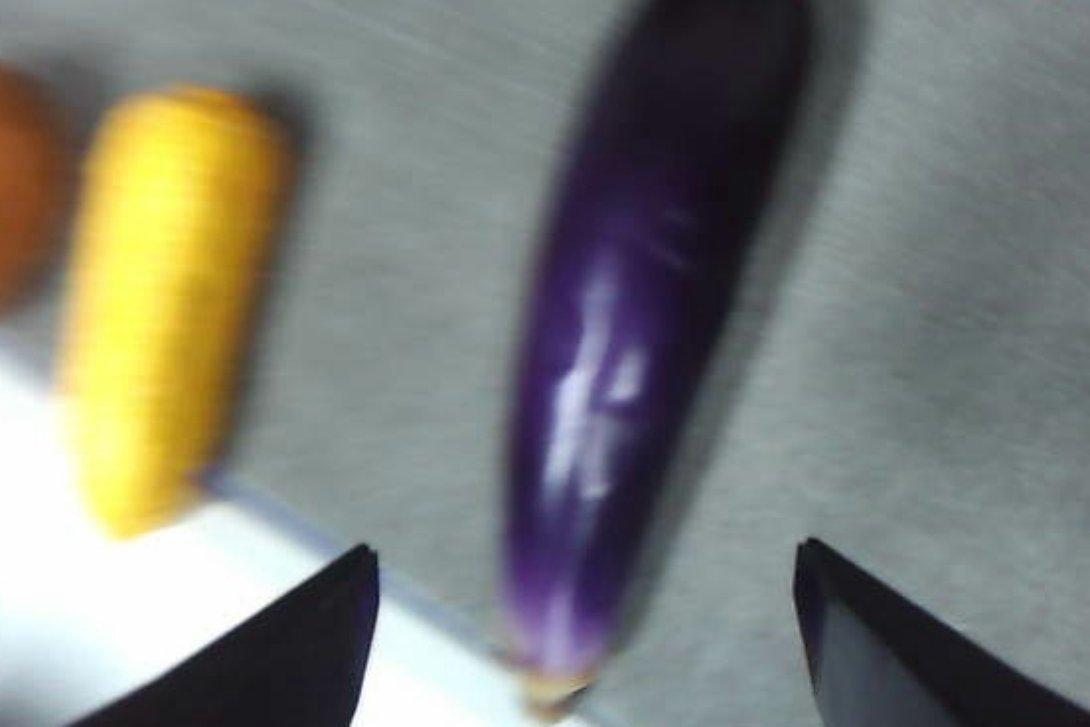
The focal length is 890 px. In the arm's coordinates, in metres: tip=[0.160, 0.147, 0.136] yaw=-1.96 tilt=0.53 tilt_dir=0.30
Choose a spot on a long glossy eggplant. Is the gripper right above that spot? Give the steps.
Long glossy eggplant: pixel (640, 311)
Spot straight below the gripper: (741, 486)
Gap right in the picture ≈ -0.016 m
Gap up in the picture ≈ 0.043 m
Picture right, in the arm's axes = (cos(yaw), sin(yaw)) = (cos(-1.96), sin(-1.96)) = (-0.379, -0.925)
Picture up, in the arm's axes = (-sin(yaw), cos(yaw)) = (0.925, -0.379)
Move = gap right * picture right + gap up * picture up = -0.016 * (-0.379, -0.925) + 0.043 * (0.925, -0.379) = (0.046, -0.001) m
Target = tip + move = (0.160, 0.147) + (0.046, -0.001) = (0.206, 0.146) m
Distance to move = sqrt(0.046^2 + (-0.001)^2) = 0.046 m
Lined up (within 0.02 m)? 0.046 >= 0.02, so no
